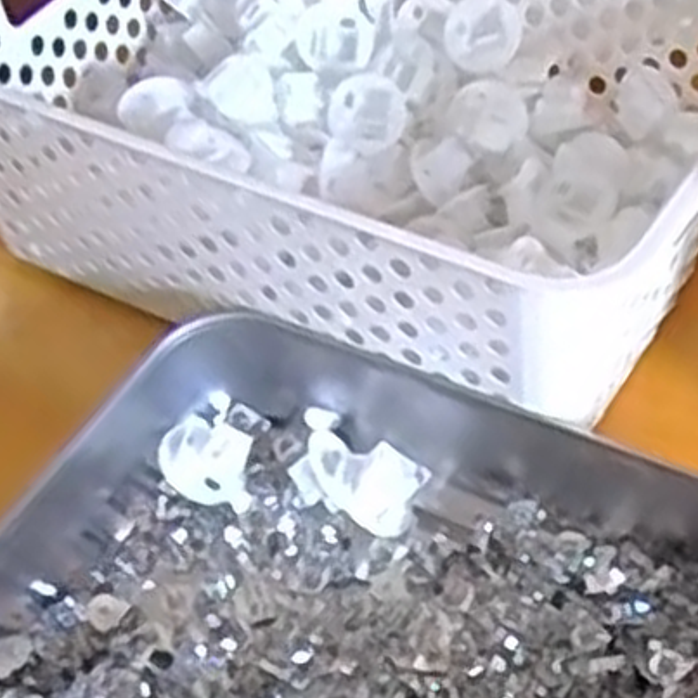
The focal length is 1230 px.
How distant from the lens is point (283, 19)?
541 millimetres

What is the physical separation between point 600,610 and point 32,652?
0.187 metres

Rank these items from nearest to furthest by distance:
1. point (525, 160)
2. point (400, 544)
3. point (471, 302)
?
point (471, 302) < point (400, 544) < point (525, 160)

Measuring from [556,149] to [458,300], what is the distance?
5.96 inches

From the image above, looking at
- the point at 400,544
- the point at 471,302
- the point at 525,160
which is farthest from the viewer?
the point at 525,160

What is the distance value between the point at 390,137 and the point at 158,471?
0.555ft

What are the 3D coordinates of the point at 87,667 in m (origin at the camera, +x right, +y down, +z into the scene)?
(-0.084, 0.103, 0.400)

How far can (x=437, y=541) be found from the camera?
431 mm

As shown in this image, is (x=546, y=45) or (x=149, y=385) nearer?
(x=149, y=385)

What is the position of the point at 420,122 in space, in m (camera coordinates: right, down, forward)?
(0.031, -0.098, 0.536)

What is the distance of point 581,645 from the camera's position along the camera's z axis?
1.298 ft

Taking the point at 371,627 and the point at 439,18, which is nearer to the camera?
the point at 371,627

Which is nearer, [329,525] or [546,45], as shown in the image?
[329,525]

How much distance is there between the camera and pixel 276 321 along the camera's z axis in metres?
0.452

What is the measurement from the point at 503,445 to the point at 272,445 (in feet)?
0.282

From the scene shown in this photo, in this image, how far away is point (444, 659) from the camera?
400mm

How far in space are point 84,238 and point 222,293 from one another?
0.241ft

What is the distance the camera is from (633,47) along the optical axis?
1.700 feet

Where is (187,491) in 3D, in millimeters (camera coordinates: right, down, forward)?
(-58, 51, 446)

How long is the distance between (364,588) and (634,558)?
0.306ft

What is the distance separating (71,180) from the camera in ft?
1.526

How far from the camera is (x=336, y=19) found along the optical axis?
1.790 ft

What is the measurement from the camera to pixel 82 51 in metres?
0.572
